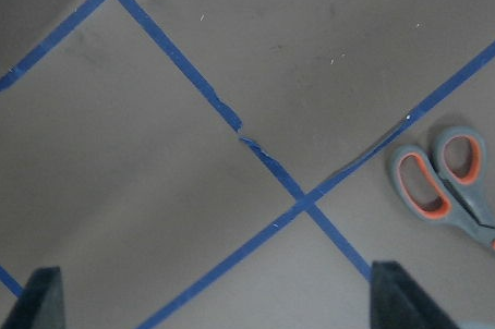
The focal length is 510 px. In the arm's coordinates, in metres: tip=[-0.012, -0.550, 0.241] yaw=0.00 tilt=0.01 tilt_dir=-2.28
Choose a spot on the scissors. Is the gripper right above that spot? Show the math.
Scissors: pixel (460, 205)
Spot straight below the gripper: (194, 129)
Error right in the image: about 0.214 m
Error up in the image: about -0.066 m
Image right, in the arm's axes = (cos(yaw), sin(yaw)) = (cos(0.00), sin(0.00)) = (1.000, 0.000)
Image up, in the arm's axes = (-sin(yaw), cos(yaw)) = (0.000, 1.000)
Move = error right * image right + error up * image up = 0.214 * (1.000, 0.000) + (-0.066) * (0.000, 1.000) = (0.214, -0.066) m
Goal = tip + move = (-0.012, -0.550) + (0.214, -0.066) = (0.202, -0.616) m
Length of the move = sqrt(0.214^2 + (-0.066)^2) = 0.224 m
Lined up (within 0.02 m)? 0.224 >= 0.02, so no
